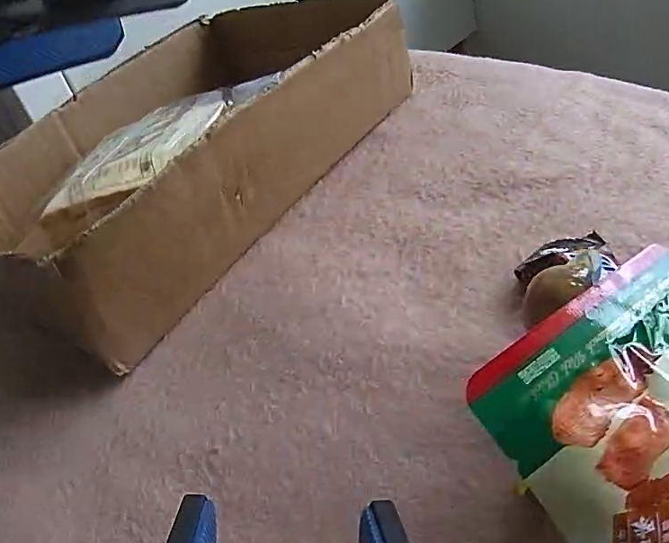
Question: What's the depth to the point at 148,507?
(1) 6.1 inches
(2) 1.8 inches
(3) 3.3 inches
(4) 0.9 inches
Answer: (1)

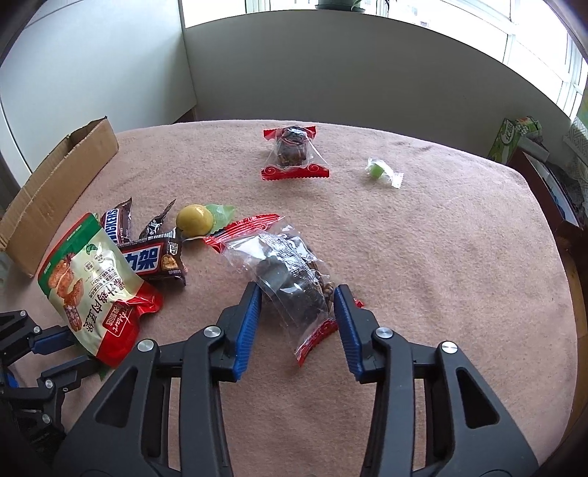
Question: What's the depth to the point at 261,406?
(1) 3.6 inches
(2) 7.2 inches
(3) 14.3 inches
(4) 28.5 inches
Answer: (1)

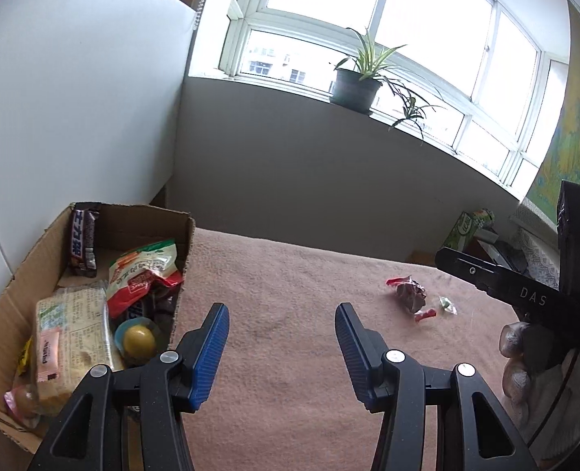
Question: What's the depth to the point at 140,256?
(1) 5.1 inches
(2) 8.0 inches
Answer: (2)

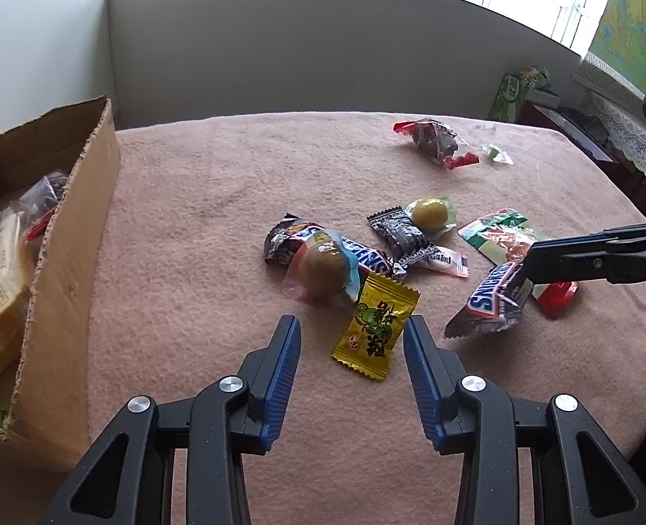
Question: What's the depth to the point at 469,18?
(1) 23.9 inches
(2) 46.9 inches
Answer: (1)

